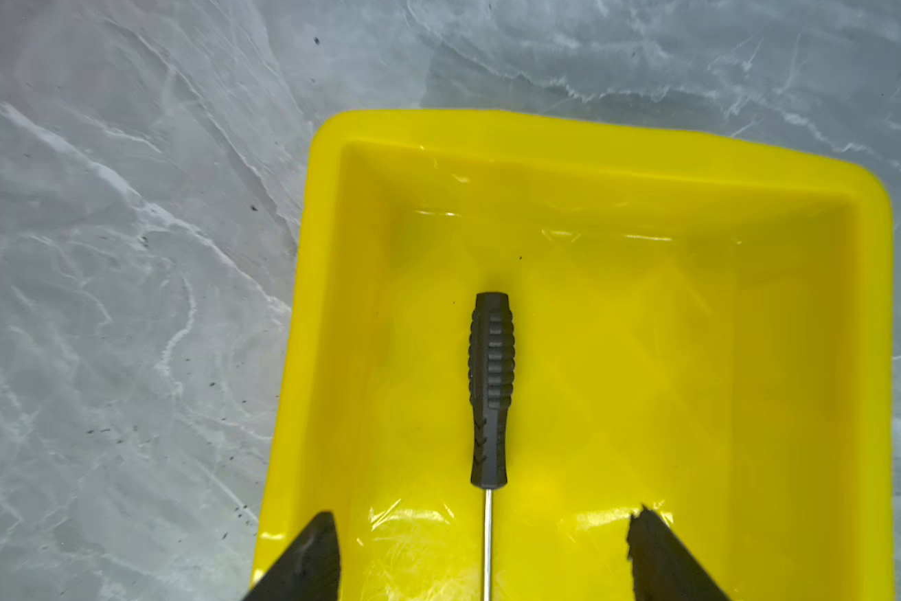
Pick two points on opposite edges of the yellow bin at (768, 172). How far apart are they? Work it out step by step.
Real size ≈ 17.7 cm
Edges: (280, 402), (889, 404)
Size in pixels = √((889 − 280)² + (404 − 402)²) = 609 px
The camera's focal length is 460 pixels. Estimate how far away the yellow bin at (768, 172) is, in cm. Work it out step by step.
Distance from the camera = focal length × real size / size in pixels = 460 × 17.7 / 609 = 13.4 cm
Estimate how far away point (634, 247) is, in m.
0.208
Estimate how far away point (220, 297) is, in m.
0.215
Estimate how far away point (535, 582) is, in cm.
19.3
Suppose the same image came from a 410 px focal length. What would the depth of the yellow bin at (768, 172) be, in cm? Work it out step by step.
Distance from the camera = focal length × real size / size in pixels = 410 × 17.7 / 609 = 11.9 cm
